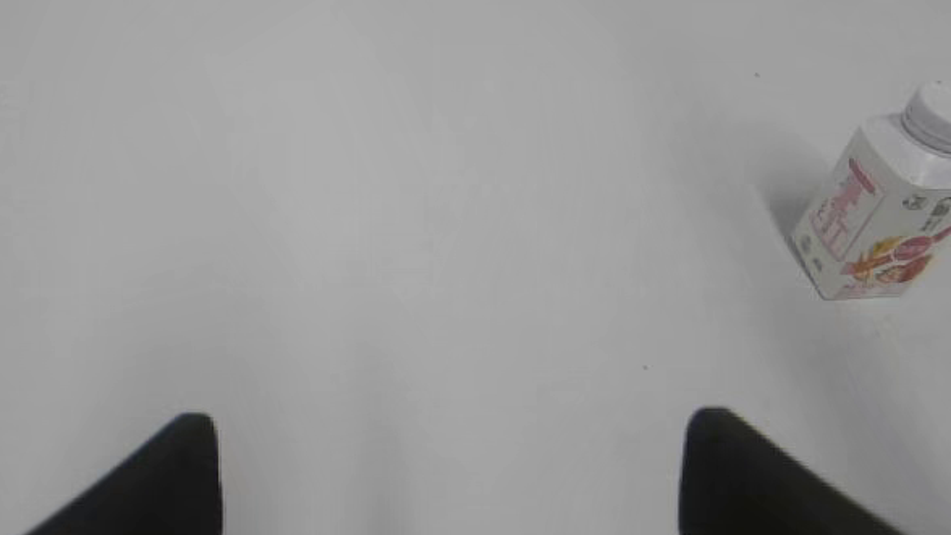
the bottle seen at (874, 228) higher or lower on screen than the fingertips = higher
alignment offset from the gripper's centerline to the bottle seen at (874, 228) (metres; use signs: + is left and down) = (-0.228, 0.073)
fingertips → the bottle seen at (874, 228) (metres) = 0.383
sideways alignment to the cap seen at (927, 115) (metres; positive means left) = -0.238
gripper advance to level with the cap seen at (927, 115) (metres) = 0.292
